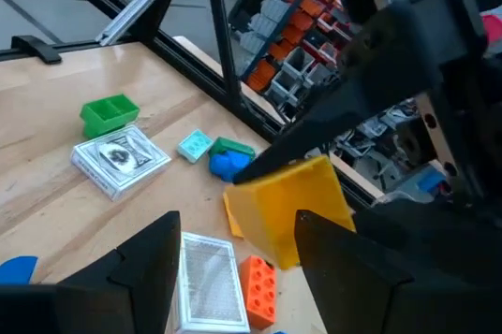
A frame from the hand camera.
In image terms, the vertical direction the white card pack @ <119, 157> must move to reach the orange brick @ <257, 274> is down.
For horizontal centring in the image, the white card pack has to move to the right.
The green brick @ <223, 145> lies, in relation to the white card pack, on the right side of it in the image.
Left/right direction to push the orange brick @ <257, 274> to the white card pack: left.
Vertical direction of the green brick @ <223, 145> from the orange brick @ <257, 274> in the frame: up
